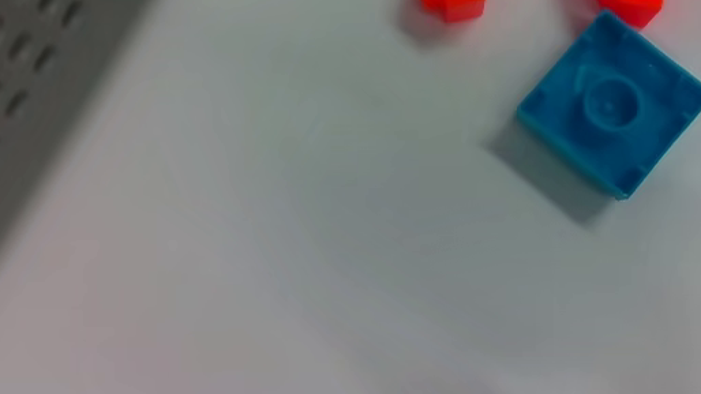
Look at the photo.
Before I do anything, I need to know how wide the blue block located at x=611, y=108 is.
3.1 centimetres

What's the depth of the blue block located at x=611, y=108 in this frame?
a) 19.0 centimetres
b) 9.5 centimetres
a

